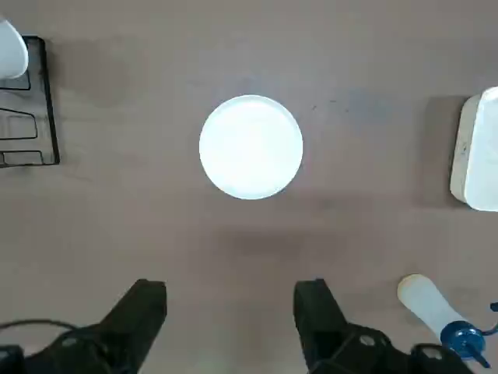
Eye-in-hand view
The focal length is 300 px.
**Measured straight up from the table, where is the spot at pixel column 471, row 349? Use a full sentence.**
Measured up from the table, the spot at pixel column 471, row 349 is at 16.9 cm.

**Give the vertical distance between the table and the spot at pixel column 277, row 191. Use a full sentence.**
Measured up from the table, the spot at pixel column 277, row 191 is at 2.5 cm.

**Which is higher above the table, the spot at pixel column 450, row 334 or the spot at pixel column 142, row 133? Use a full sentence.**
The one that's higher is the spot at pixel column 450, row 334.

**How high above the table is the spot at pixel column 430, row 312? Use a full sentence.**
Measured up from the table, the spot at pixel column 430, row 312 is at 10.4 cm.

